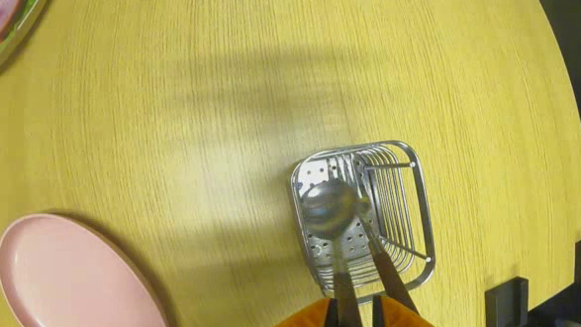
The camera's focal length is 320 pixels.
real distance the wooden table at pixel (218, 94) to point (552, 229): 0.421 m
the wooden table at pixel (218, 94) distance from viewpoint: 0.275 m
point (156, 67) camera depth: 0.272 m
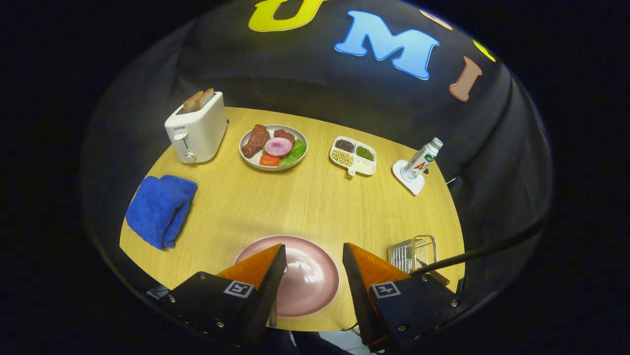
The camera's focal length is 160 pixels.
real distance the white coaster at pixel (415, 187) to the light wooden table at pixel (275, 207): 0.472 m
the white toaster at pixel (196, 130) distance from viewpoint: 0.262 m
the round pink plate at pixel (305, 286) camera depth: 0.241 m
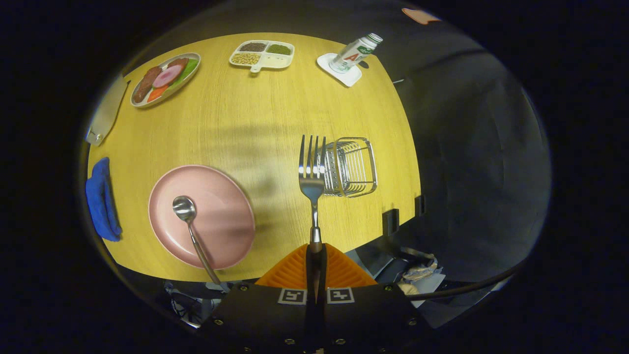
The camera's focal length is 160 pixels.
real distance the steel spoon at pixel (189, 221) to the yellow table at pixel (245, 123): 0.230 m
the pink plate at pixel (216, 221) distance from viewpoint: 0.230 m
the yellow table at pixel (245, 123) camera depth: 0.267 m
